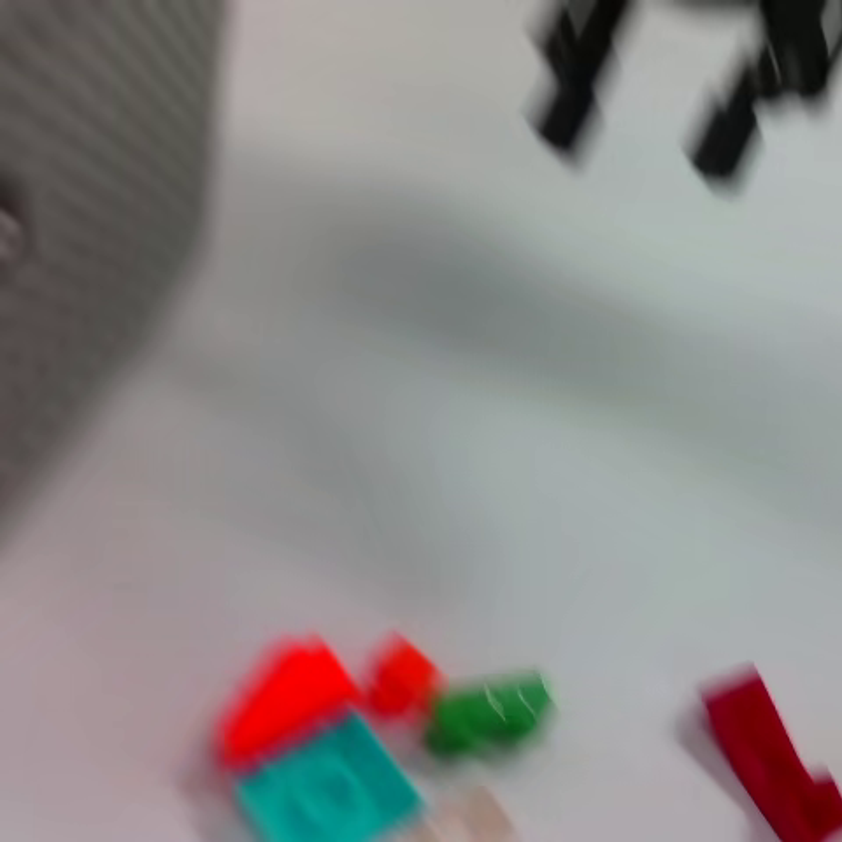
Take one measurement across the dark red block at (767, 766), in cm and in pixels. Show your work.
Real span ≈ 1.7 cm
Opposite edges: (742, 784), (794, 748)
Span in pixels = √((794 − 742)² + (784 − 748)²) = 63 px
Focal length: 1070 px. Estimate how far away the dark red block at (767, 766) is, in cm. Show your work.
Distance = focal length × real span ÷ span in pixels = 1070 × 1.7 ÷ 63 = 28.9 cm
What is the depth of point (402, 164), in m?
0.43
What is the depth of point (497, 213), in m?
0.43
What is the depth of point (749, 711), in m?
0.29
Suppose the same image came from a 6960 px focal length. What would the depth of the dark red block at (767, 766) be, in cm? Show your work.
Distance = focal length × real span ÷ span in pixels = 6960 × 1.7 ÷ 63 = 187.8 cm
